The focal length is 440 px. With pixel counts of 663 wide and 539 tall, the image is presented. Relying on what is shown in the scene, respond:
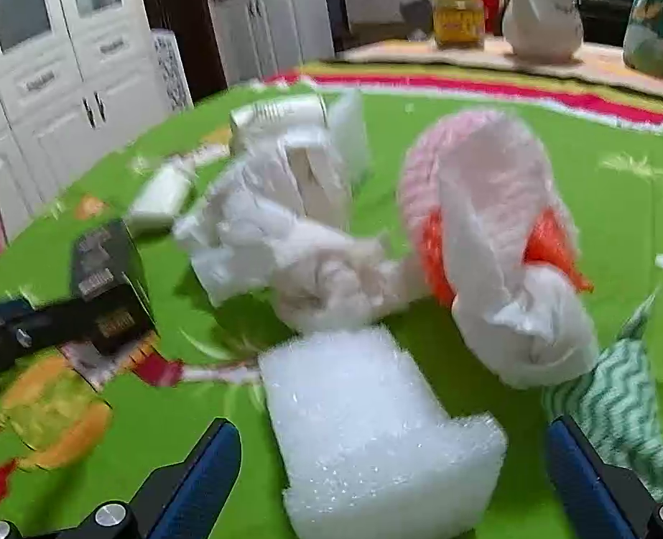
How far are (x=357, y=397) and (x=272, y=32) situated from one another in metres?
3.41

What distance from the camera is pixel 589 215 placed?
0.24m

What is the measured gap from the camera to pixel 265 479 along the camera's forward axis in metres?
0.15

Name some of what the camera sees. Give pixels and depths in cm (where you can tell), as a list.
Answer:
- white foam block (383, 445)
- green zigzag cloth (620, 402): 10.8 cm

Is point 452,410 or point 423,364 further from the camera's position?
point 423,364

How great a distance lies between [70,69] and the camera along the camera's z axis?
145.6 centimetres

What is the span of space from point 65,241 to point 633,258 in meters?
0.45

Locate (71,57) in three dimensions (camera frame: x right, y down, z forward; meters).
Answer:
(-1.095, -0.880, 1.444)

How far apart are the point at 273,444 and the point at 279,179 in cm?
13.0

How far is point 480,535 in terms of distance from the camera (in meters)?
0.12

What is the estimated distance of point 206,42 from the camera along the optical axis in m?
3.09

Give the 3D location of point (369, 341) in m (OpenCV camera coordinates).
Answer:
(0.013, 0.025, 0.156)

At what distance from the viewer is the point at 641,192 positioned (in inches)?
10.02

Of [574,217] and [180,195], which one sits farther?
[180,195]

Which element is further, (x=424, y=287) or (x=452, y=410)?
(x=424, y=287)

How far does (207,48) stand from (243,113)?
10.944 feet

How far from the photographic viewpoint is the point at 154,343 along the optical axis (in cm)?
22.3

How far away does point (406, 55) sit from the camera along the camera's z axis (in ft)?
2.15
